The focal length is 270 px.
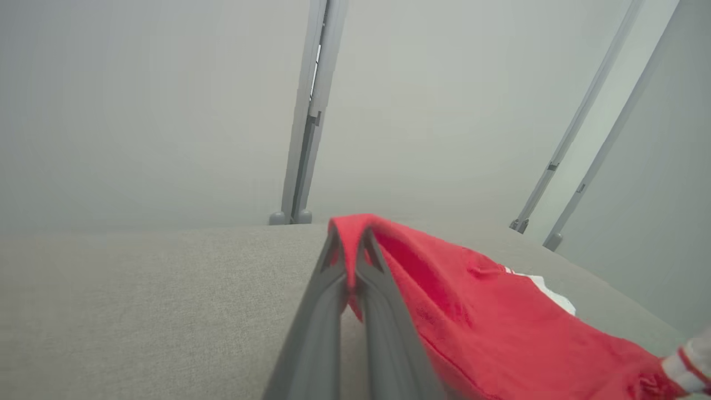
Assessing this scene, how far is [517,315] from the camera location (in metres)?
0.303

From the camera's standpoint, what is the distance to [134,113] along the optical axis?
0.472 metres

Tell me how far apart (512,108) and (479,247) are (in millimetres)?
590

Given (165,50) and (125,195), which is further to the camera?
(125,195)

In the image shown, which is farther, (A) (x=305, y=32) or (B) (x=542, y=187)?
(B) (x=542, y=187)

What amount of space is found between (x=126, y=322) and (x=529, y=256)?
2.006 ft

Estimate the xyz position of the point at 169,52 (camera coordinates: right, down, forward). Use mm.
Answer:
(-316, -241, 458)

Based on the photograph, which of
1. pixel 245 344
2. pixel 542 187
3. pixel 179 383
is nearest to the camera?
pixel 179 383

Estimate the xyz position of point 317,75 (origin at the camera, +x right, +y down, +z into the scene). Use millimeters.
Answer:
(-80, -256, 600)

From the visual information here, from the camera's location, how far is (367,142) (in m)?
0.723

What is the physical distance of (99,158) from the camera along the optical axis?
1.563ft

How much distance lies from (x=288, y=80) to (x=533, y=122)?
0.839m

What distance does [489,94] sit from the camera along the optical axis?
0.810 m

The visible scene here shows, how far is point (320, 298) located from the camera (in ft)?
0.235

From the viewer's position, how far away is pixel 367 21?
59.3 centimetres

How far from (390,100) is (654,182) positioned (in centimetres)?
91.7

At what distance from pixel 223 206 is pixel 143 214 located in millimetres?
152

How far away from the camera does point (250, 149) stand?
0.593 meters

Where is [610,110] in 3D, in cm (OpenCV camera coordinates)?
(92.6, -29.7, 95.1)

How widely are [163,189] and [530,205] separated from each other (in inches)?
49.44

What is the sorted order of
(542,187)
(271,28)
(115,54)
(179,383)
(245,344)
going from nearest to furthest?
(179,383), (245,344), (115,54), (271,28), (542,187)

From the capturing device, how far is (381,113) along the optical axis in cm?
70.2

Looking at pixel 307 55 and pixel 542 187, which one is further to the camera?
pixel 542 187
